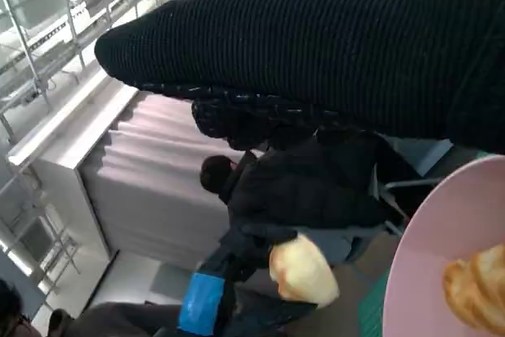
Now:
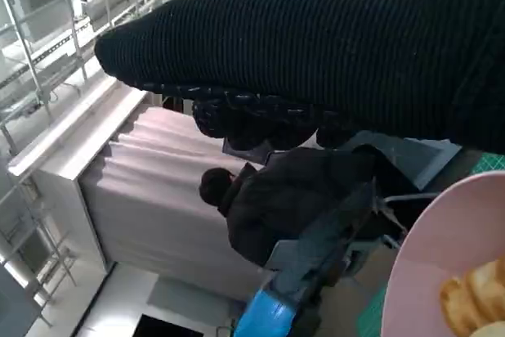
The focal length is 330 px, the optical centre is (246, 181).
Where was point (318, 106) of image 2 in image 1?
on the gripper
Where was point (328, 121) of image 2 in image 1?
on the gripper
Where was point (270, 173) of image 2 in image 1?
[271, 160]
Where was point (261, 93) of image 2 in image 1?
on the gripper
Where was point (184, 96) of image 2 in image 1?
on the gripper
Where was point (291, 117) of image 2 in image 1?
on the gripper
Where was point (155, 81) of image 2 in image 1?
on the gripper
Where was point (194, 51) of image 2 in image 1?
on the gripper
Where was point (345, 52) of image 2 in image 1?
on the gripper
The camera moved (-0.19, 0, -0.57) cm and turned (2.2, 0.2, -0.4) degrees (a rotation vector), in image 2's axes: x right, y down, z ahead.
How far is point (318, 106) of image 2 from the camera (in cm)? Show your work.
In image 1: it moves with the camera, so can't triangulate
Depth: about 7.3 cm
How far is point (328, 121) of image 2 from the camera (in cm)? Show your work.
In image 1: it moves with the camera, so can't triangulate
Depth: about 7.6 cm
